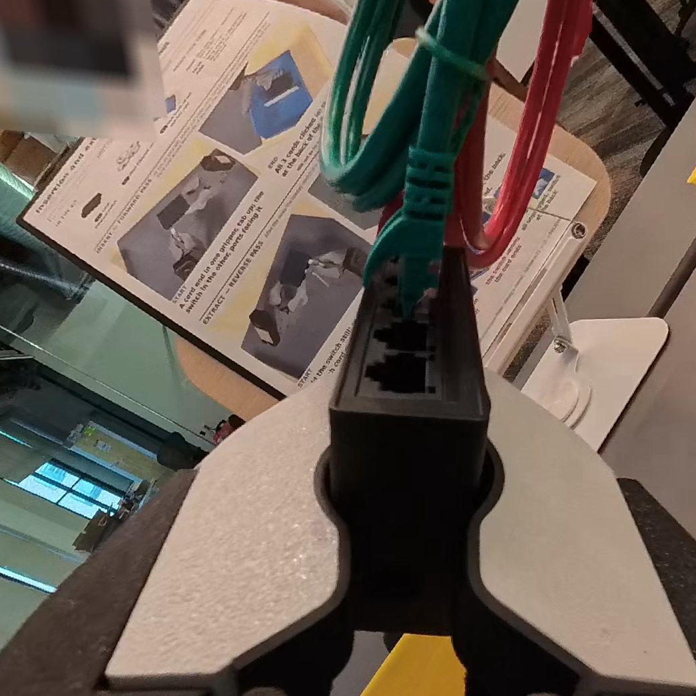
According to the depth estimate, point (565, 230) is 42.5 centimeters from the camera.
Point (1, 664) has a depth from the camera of 6.4 centimeters.
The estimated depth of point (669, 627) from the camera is 6.0 centimeters.
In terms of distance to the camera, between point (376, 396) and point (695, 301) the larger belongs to point (695, 301).
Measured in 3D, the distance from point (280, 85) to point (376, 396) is 46.5 centimeters.
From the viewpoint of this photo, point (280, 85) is 49.0 centimeters away.
